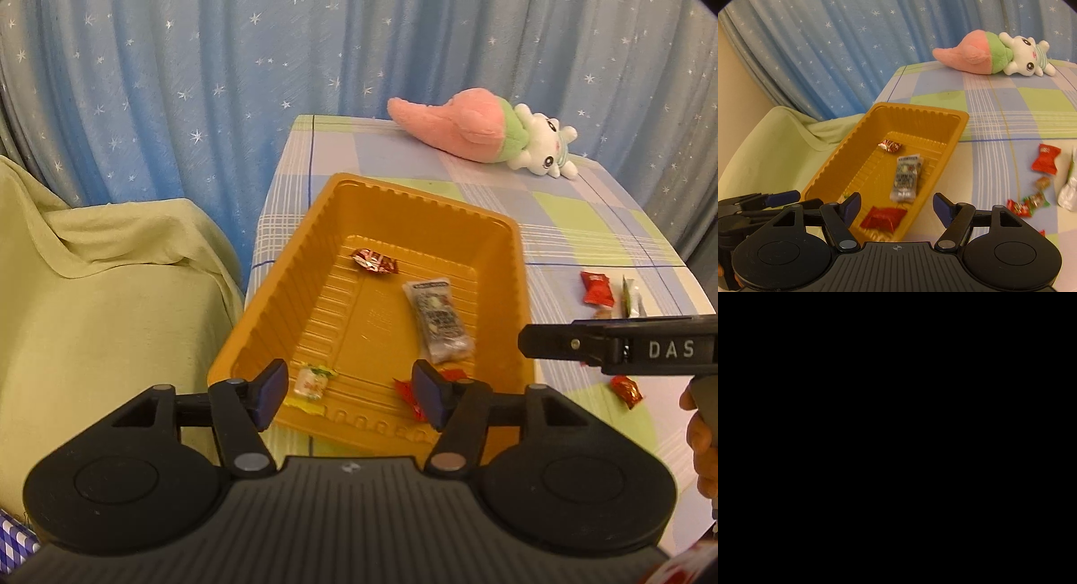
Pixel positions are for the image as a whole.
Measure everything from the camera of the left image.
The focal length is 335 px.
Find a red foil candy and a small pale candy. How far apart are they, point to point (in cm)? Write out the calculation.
Red foil candy: at (375, 262), depth ≈ 33.9 cm
Small pale candy: at (310, 383), depth ≈ 25.2 cm
Difference in the image plane ≈ 11.5 cm
Depth difference = 33.9 - 25.2 = 8.7 cm
Total distance = √(difference in the image plane² + depth difference²) = √(11.5² + 8.7²) = 14.4 cm
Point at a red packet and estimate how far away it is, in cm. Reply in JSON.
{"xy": [597, 288], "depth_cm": 34.1}
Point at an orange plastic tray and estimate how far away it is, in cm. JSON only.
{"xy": [288, 274], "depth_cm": 26.3}
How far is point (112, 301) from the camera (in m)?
0.69
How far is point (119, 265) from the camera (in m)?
0.77
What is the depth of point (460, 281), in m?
0.36
